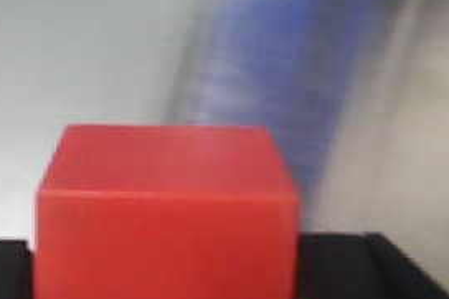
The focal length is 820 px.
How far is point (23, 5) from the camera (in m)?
0.279
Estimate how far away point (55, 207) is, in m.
0.101
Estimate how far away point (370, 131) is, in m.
0.274
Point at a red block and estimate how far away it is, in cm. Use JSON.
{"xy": [169, 227], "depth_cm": 10.2}
